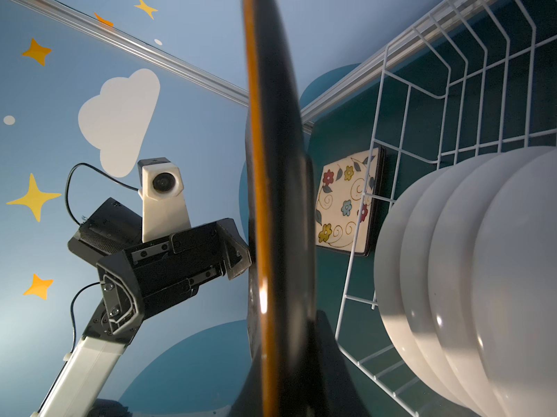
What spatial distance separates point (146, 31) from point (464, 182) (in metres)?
0.801

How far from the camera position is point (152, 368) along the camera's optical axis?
29.66 inches

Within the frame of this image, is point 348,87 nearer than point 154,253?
No

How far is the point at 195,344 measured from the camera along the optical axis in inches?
31.25

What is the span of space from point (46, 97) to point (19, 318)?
0.528 m

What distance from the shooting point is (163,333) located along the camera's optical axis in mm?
758

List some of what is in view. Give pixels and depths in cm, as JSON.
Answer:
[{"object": "flowered plate", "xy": [347, 205], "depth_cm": 53.1}]

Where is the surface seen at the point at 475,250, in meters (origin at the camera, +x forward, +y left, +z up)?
(0.139, -0.122, -0.024)

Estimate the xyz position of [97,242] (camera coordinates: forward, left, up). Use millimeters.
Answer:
(288, 210, -35)

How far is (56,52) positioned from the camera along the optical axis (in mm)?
626

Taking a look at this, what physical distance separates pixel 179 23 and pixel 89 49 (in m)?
0.299

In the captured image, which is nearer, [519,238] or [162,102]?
[519,238]

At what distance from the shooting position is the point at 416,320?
0.573 ft

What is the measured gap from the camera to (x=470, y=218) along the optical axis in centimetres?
15.1

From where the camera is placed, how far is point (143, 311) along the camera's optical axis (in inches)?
9.29

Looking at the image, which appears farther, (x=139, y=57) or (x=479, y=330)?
(x=139, y=57)

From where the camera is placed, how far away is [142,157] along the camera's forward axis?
711 millimetres

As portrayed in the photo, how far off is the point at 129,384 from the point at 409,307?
862mm
